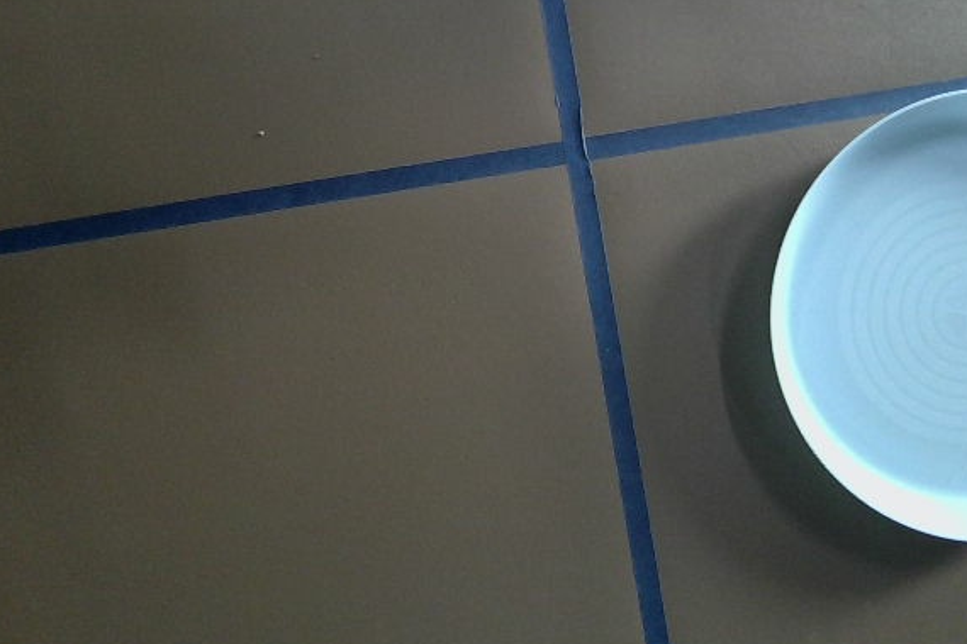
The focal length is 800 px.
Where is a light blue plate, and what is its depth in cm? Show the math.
Location: (922, 283)
Edges: (921, 102), (921, 529)
Apparent size = 529 - 102 = 427 px
Actual size ≈ 18.0 cm
Depth = focal length × actual size / apparent size = 800 × 18.0 / 427 = 33.7 cm
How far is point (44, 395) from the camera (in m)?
0.33
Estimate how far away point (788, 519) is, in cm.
33.9
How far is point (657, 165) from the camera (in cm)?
33.6
